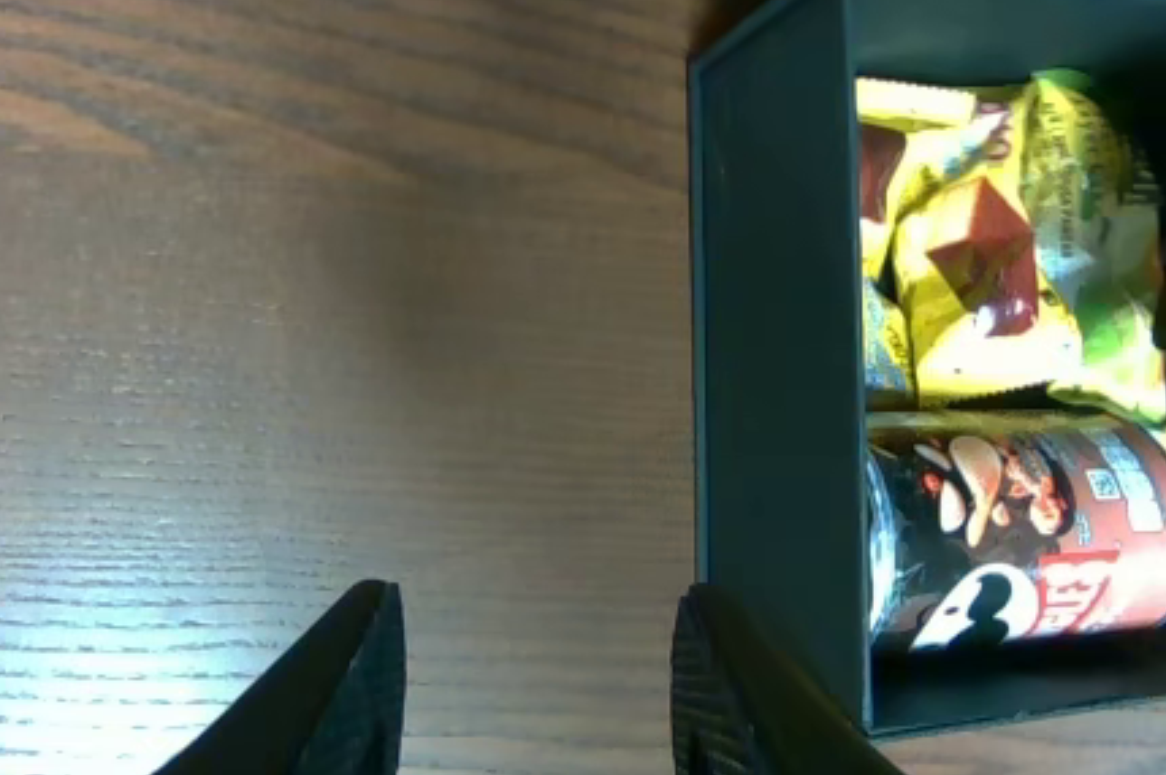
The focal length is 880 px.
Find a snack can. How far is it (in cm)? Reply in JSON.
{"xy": [1034, 513], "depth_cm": 22.0}
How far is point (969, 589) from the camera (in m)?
0.215
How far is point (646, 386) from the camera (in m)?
0.274
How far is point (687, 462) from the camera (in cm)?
27.6
